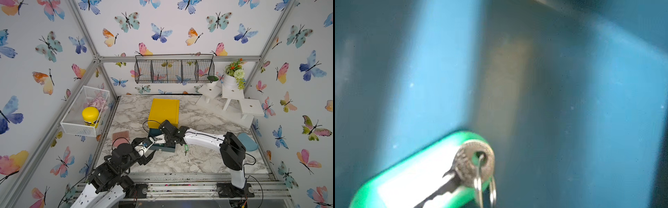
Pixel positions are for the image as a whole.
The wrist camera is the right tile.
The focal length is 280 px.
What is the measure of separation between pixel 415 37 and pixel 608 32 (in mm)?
84

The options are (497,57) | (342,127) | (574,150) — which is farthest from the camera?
(574,150)

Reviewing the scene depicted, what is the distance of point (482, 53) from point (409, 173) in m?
0.045

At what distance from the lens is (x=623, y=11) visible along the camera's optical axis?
4.20 inches

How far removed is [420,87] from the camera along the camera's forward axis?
0.090 metres

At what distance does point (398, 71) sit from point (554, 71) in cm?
6.2

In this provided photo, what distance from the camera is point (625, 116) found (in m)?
0.135

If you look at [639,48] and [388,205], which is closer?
[388,205]

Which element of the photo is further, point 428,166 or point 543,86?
point 543,86

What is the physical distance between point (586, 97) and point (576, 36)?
0.025 meters

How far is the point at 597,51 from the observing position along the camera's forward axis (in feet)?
0.403

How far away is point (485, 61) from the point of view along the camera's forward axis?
3.92 inches

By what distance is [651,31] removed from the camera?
11.7 cm

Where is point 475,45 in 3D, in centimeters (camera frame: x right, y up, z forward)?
(-0.9, 2.0, 9.7)

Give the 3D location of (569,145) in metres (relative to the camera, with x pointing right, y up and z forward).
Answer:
(0.029, -0.016, 0.122)

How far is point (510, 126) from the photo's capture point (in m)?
0.107

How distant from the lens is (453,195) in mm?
96
